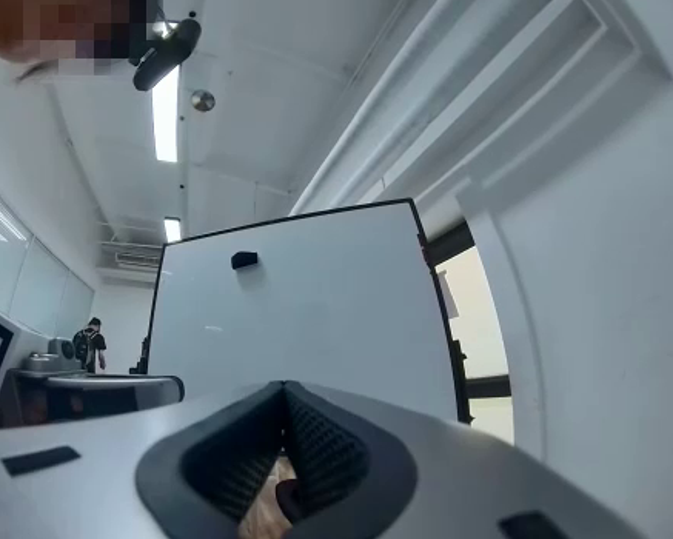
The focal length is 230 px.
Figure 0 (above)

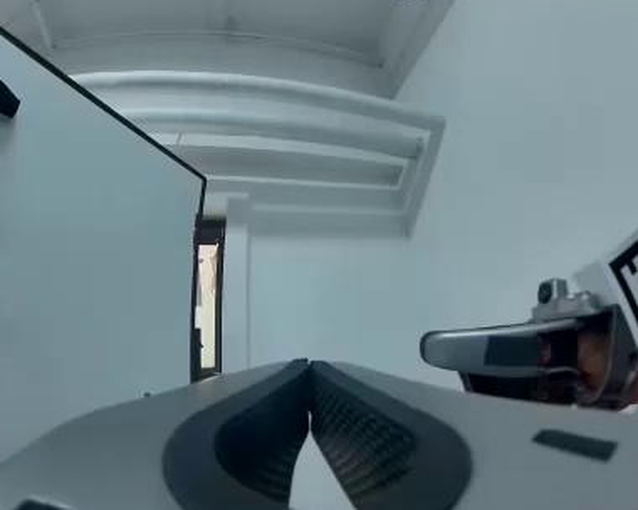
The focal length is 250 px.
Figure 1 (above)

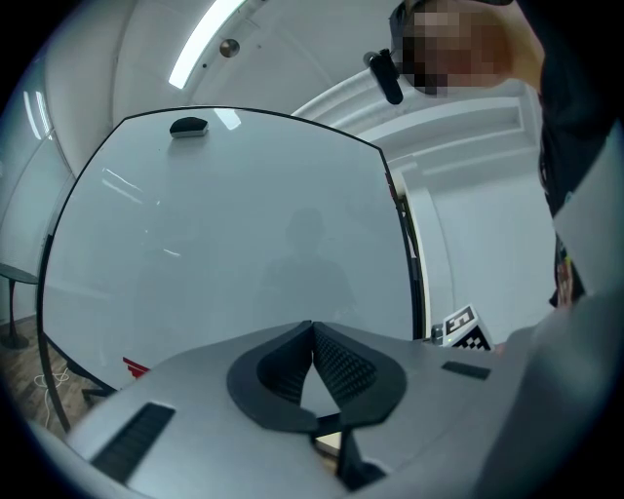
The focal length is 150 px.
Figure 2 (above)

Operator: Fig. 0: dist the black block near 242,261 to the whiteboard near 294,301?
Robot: 0.27 m
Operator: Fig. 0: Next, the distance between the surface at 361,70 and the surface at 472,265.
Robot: 1.78 m
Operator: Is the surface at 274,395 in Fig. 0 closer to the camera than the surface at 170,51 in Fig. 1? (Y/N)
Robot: Y
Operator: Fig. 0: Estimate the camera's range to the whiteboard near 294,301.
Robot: 0.84 m
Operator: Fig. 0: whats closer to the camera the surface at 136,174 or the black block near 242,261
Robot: the black block near 242,261
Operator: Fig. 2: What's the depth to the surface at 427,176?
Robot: 0.67 m
